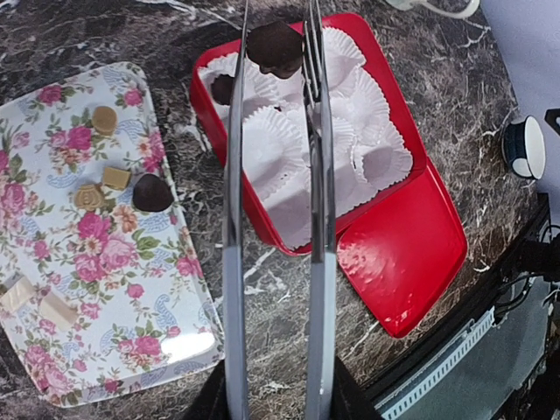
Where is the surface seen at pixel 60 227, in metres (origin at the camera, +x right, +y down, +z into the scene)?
(-0.188, 0.015, 0.221)

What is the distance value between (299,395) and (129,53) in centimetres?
41.3

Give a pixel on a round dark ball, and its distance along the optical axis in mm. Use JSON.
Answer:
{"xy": [223, 88], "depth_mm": 249}

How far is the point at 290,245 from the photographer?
26.3 cm

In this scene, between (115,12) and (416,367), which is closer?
(115,12)

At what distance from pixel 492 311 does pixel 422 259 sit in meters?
0.27

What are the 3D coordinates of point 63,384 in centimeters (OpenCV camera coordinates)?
(-21.6, 17.9, 22.2)

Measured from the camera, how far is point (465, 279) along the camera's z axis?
40.2 cm

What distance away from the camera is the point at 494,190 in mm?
422

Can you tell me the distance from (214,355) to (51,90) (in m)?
0.29

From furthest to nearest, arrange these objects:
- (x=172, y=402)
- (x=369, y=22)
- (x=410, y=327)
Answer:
(x=410, y=327)
(x=369, y=22)
(x=172, y=402)

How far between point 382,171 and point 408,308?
18.6cm

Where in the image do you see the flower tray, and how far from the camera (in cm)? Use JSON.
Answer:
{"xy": [52, 235], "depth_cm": 21.9}

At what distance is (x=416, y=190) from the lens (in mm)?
350

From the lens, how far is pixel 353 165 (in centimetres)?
28.8

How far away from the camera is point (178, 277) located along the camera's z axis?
26.1 centimetres

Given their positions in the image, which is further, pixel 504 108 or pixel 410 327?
pixel 504 108

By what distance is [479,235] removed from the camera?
0.41 metres

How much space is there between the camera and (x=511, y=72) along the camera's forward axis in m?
0.45
